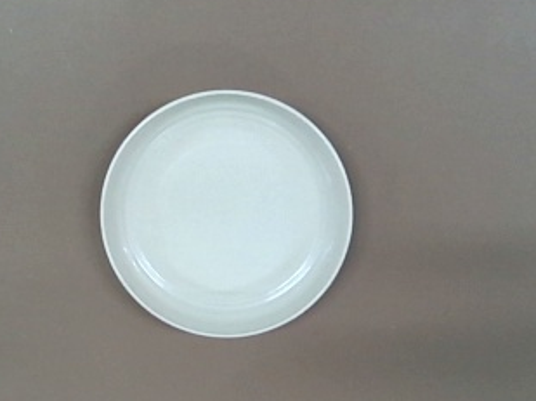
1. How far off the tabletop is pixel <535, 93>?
0 millimeters
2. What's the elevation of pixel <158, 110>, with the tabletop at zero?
21 millimeters
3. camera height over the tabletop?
541 millimeters
